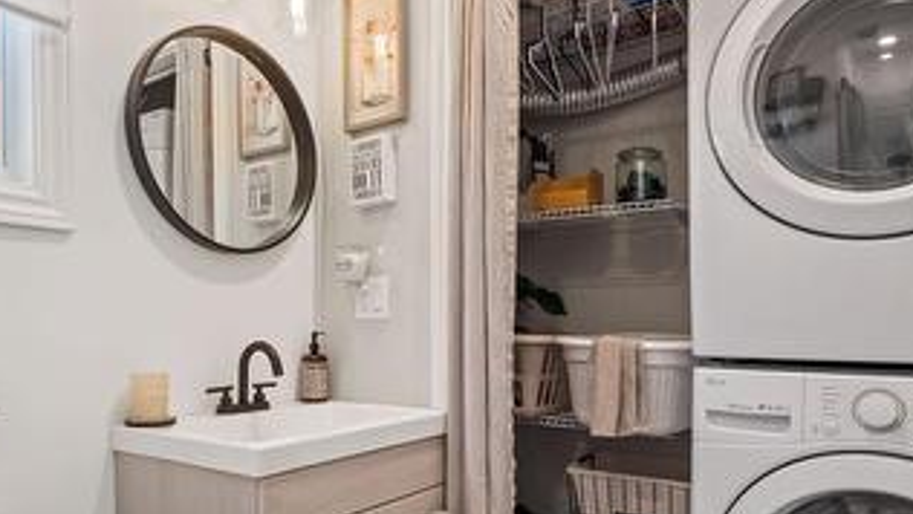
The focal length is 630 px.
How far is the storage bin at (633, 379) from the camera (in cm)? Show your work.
Endpoints: (567, 383), (691, 383)
Real span ~ 33.0 cm
Span in the image = 691 - 567 = 124 px
Depth = focal length * real span / span in the image = 630 * 33.0 / 124 = 167.7 cm
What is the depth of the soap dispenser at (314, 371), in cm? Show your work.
Endpoints: (314, 330), (314, 403)
Real span ~ 21.4 cm
Span in the image = 403 - 330 = 73 px
Depth = focal length * real span / span in the image = 630 * 21.4 / 73 = 184.7 cm
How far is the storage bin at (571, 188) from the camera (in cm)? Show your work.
Endpoints: (529, 199), (603, 187)
Real span ~ 24.2 cm
Span in the image = sqrt((603 - 529)**2 + (199 - 187)**2) = 75 px
Depth = focal length * real span / span in the image = 630 * 24.2 / 75 = 203.3 cm
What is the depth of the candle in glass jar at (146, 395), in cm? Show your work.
Endpoints: (149, 372), (149, 427)
Real span ~ 12.5 cm
Span in the image = 427 - 372 = 55 px
Depth = focal length * real span / span in the image = 630 * 12.5 / 55 = 143.2 cm
